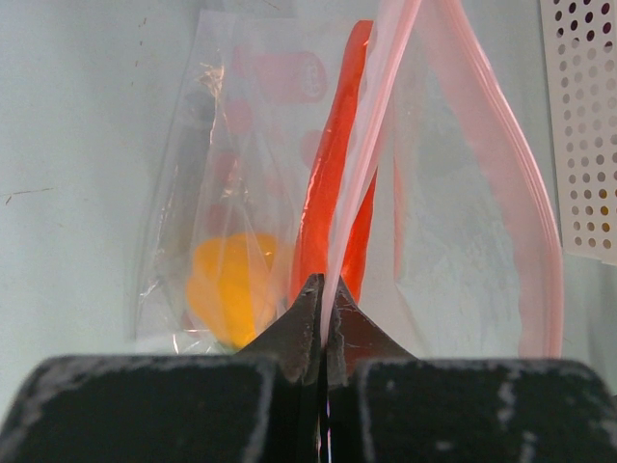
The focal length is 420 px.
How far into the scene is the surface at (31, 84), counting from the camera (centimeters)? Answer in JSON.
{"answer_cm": 29.1}
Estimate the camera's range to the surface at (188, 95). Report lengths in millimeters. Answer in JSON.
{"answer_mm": 315}
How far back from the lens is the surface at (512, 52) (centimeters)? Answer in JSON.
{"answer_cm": 38.0}
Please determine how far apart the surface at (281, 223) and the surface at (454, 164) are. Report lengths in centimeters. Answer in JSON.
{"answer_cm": 16.9}
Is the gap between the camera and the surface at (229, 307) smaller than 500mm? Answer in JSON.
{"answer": true}
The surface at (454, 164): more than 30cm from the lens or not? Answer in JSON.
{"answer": true}
